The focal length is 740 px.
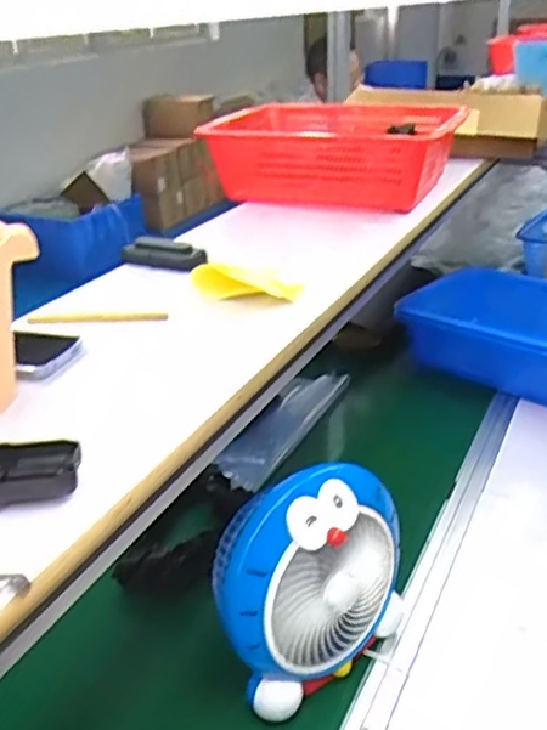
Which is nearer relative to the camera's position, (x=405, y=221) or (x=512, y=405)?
(x=405, y=221)

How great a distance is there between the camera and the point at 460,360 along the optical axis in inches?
52.98

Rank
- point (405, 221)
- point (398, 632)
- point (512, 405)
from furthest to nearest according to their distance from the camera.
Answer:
point (512, 405)
point (405, 221)
point (398, 632)

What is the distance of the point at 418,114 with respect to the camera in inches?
49.75

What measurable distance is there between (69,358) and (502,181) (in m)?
1.742

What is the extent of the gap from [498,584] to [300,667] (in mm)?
291

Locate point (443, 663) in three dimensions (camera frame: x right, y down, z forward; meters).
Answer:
(0.186, 0.328, 0.802)

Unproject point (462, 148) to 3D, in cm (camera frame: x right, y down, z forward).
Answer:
(34.0, -38.9, 134.5)

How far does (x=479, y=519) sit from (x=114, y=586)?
491 mm

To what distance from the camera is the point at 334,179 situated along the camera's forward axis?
1.124 meters

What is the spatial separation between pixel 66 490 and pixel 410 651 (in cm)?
48.6

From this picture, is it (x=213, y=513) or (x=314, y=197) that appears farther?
(x=314, y=197)

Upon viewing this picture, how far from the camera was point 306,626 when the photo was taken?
2.428ft

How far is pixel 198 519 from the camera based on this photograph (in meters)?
1.020

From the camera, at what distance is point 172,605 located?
911 mm

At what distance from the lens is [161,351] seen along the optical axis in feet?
2.664

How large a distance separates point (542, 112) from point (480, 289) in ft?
1.067

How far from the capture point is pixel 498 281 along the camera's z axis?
1.439 meters

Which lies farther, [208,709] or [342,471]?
[208,709]

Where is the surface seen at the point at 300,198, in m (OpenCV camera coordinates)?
(0.043, -0.260, 1.170)

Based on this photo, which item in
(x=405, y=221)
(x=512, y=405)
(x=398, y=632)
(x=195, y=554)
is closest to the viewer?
(x=398, y=632)

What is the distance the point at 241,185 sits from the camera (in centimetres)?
118.5

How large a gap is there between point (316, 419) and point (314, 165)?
1.530 ft
